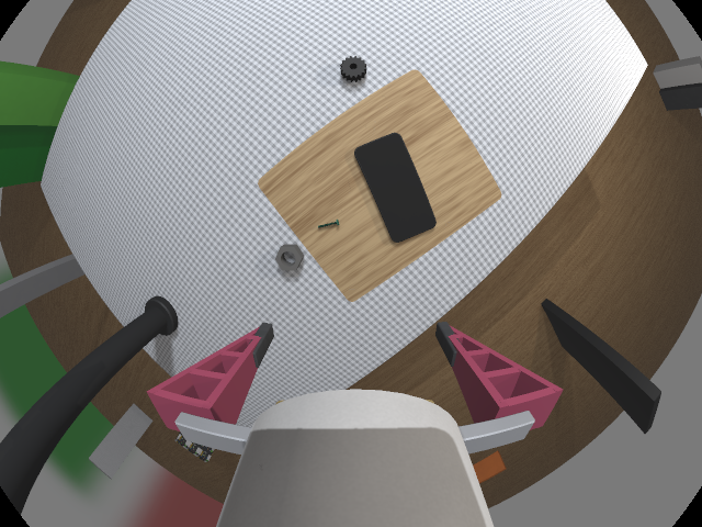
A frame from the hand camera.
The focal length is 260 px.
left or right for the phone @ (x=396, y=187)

Right.

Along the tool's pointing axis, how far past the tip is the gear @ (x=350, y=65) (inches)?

10.4 in.

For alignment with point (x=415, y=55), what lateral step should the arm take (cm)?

Right 9.9 cm.

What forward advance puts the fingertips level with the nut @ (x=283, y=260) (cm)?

27.4 cm.

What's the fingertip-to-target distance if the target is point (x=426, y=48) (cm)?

44.2 cm.

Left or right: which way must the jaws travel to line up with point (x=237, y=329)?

Left.

